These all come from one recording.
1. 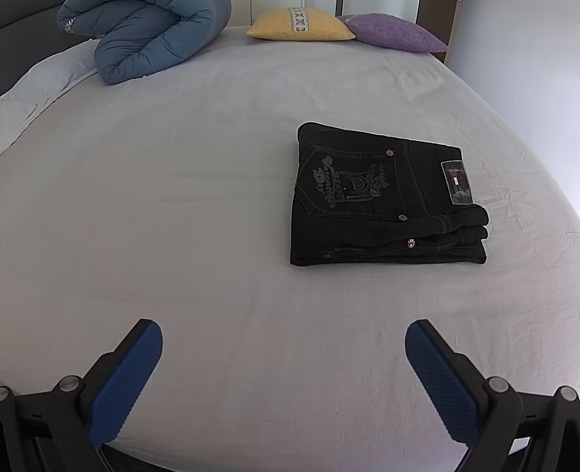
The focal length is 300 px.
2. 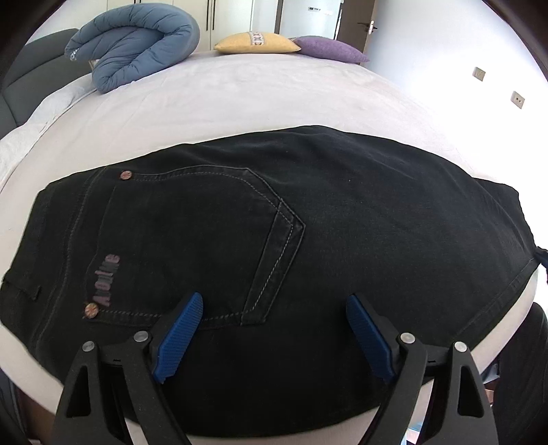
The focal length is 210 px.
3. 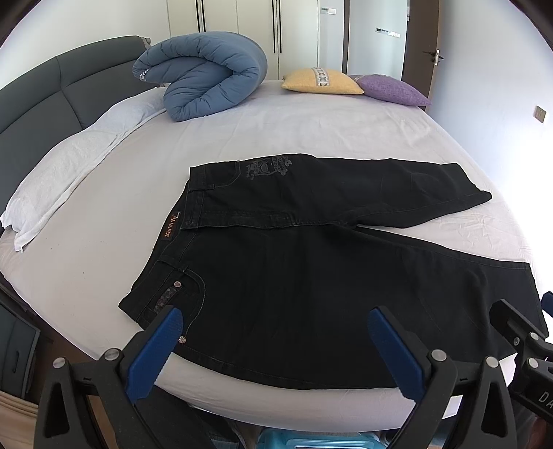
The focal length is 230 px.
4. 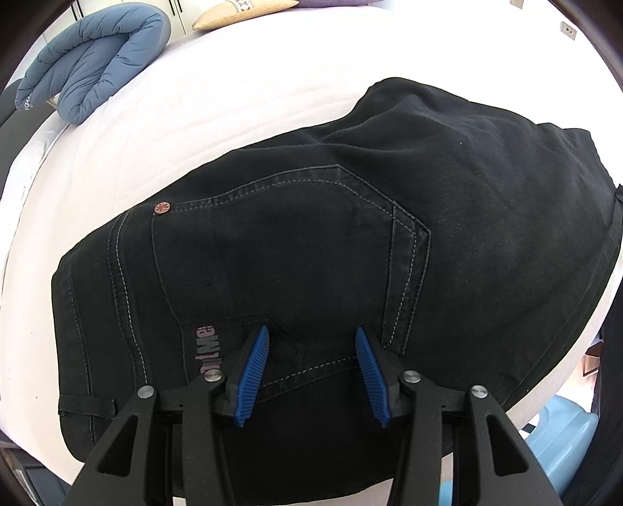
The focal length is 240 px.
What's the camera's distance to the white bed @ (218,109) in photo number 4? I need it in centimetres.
20.7cm
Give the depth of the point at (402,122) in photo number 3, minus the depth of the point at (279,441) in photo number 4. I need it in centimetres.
59.2cm
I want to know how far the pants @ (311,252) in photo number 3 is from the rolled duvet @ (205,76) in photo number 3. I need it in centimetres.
83.3cm
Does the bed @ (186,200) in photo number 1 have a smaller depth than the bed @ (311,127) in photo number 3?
yes
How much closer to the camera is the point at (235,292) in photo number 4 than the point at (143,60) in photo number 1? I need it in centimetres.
77.1cm
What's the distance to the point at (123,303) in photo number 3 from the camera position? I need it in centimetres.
25.1cm
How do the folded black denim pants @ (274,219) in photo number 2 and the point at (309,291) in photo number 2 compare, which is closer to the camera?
the point at (309,291) in photo number 2
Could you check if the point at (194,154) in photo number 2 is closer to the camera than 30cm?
yes
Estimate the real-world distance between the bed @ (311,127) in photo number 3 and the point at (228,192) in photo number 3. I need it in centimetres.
37.5cm
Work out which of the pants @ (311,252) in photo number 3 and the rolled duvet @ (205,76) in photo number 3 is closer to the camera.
the pants
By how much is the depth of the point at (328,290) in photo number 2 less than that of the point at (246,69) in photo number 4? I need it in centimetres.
12.5cm
